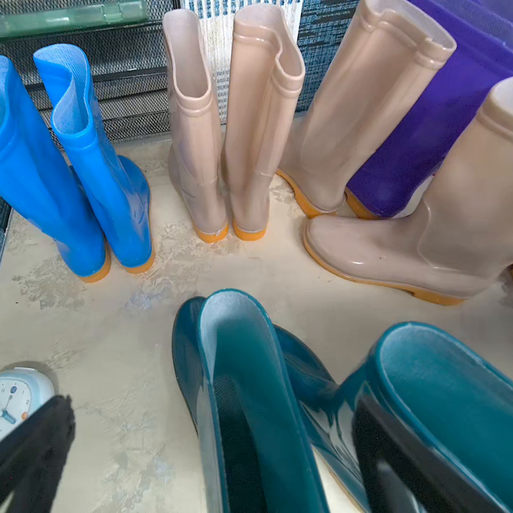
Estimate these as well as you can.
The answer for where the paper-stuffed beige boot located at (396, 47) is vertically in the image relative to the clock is up.
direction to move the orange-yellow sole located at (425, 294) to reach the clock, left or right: left
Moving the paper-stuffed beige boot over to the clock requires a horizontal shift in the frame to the left.
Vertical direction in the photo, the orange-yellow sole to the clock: down.
